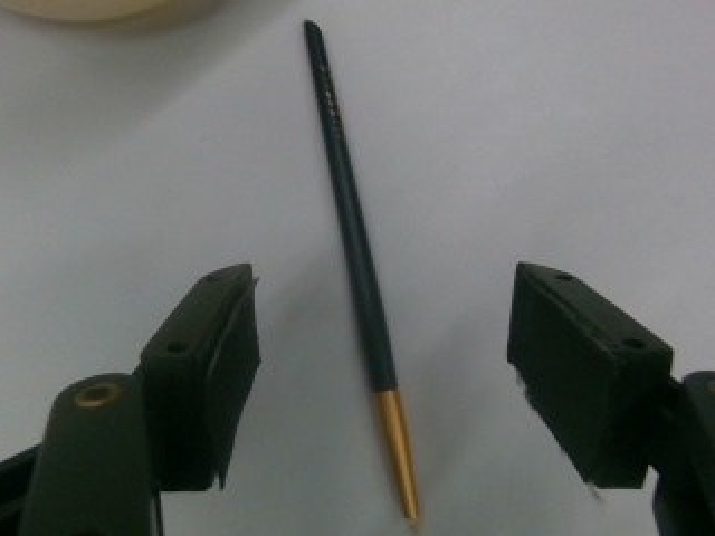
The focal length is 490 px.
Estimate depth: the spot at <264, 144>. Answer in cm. 14.2 centimetres
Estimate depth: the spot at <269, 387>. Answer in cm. 13.7 centimetres
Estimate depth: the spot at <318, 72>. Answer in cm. 14.4 centimetres
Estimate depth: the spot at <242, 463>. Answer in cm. 13.4 centimetres
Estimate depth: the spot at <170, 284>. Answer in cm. 13.4 centimetres
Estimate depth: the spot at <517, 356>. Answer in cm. 9.8 centimetres
